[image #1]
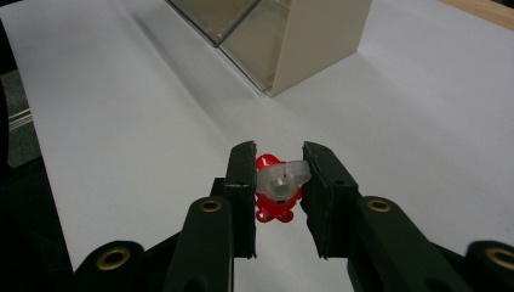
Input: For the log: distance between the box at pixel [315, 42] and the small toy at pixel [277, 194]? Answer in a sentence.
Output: The distance is about 21.0 centimetres.
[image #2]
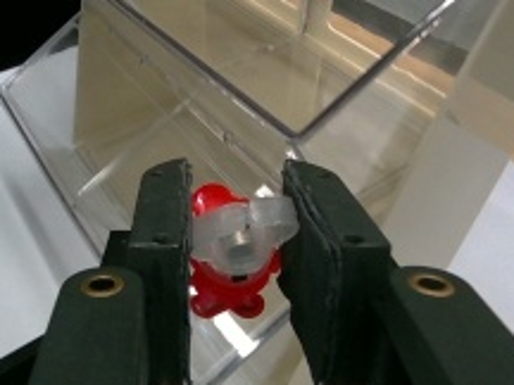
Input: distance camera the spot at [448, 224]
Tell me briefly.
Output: 25.9 centimetres, roughly.
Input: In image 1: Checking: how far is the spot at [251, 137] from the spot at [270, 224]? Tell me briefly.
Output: Approximately 8.2 centimetres.
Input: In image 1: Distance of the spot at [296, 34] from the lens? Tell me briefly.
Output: Roughly 22.9 centimetres.
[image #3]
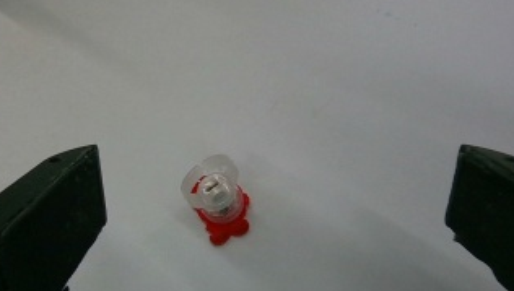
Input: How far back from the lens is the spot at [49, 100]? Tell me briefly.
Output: About 17.6 centimetres.
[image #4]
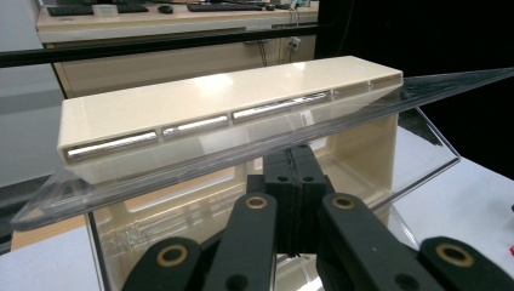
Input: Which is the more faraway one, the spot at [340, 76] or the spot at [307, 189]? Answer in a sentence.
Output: The spot at [340, 76] is further.
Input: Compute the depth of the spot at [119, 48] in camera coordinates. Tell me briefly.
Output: Maybe 90.9 centimetres.
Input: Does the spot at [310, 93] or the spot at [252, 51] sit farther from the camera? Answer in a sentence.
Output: The spot at [252, 51], it's more distant.
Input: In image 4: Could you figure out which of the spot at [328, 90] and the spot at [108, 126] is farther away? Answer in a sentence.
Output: The spot at [328, 90] is further.
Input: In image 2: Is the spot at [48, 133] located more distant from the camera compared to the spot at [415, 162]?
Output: yes
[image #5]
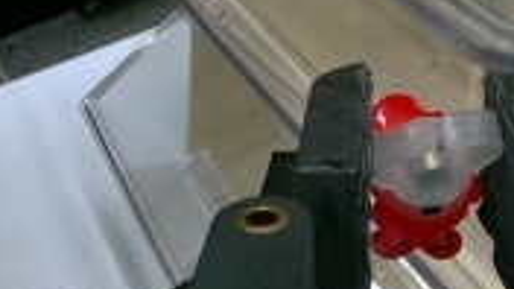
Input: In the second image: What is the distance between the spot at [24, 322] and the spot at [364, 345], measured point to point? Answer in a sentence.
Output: I get 28.9 centimetres.
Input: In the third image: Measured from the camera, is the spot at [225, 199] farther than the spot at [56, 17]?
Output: no
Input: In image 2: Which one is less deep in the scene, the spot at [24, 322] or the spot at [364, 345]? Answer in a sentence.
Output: The spot at [364, 345] is closer.
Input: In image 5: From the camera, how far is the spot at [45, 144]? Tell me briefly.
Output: Roughly 46.1 centimetres from the viewpoint.
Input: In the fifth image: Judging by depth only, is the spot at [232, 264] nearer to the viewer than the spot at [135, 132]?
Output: yes
